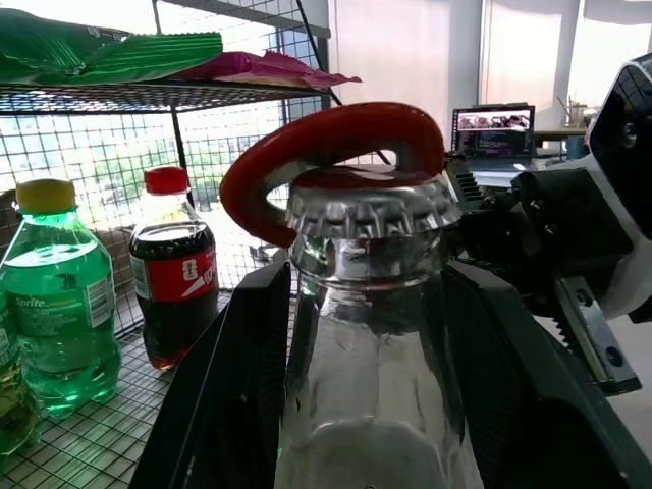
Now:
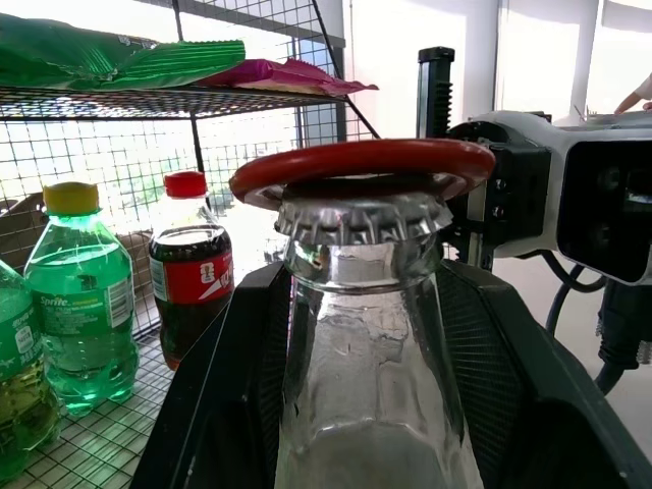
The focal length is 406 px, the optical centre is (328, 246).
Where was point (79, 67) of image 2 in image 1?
[43, 61]
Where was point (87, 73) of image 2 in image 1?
[51, 67]
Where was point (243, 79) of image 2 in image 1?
[222, 73]
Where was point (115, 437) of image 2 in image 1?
[98, 438]
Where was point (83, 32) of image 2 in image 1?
[47, 23]
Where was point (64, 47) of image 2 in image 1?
[27, 39]
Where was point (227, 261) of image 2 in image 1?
[210, 257]
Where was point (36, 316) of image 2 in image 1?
[11, 318]
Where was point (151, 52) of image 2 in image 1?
[121, 45]
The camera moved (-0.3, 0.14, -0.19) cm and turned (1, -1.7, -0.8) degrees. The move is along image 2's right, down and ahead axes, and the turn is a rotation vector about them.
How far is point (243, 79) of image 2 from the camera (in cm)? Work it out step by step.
Match in image 1: (222, 73)
Lens distortion: small
Corrected for the turn = (222, 73) rotated by (-1, 1.7, 0.8) degrees = (238, 81)
Parallax in x = 238 - 243 = -5 px, too small to triangulate
Depth by eye: about 21.6 cm
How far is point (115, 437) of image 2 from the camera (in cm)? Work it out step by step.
Match in image 1: (98, 438)
Lens distortion: small
Corrected for the turn = (98, 438) rotated by (-1, 1.7, 0.8) degrees = (109, 440)
Parallax in x = 109 - 115 = -6 px, too small to triangulate
Depth by eye: about 26.0 cm
